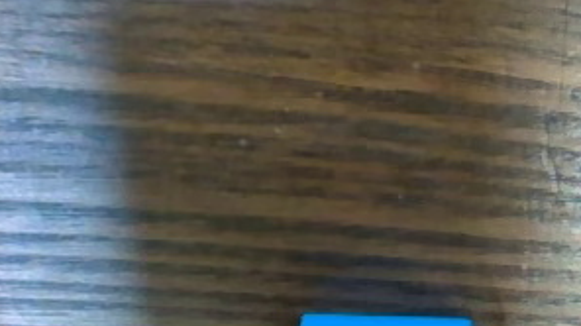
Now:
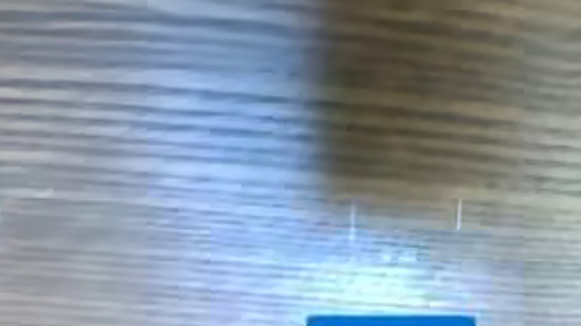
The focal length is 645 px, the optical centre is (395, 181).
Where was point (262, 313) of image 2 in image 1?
out of view
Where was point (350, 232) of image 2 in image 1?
out of view
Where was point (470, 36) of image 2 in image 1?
[496, 114]
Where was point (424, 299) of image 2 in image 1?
out of view
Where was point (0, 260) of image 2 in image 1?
out of view
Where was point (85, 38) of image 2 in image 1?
out of view
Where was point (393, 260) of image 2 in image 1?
out of view
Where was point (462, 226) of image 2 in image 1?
out of view
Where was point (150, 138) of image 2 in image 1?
out of view
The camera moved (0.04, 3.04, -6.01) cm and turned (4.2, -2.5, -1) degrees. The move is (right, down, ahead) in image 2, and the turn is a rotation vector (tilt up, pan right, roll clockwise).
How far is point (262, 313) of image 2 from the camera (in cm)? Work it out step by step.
Same point in image 1: out of view, so can't triangulate
Depth by eye: about 17.0 cm
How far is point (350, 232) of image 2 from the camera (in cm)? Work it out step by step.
Same point in image 1: out of view, so can't triangulate
Depth by eye: about 16.2 cm
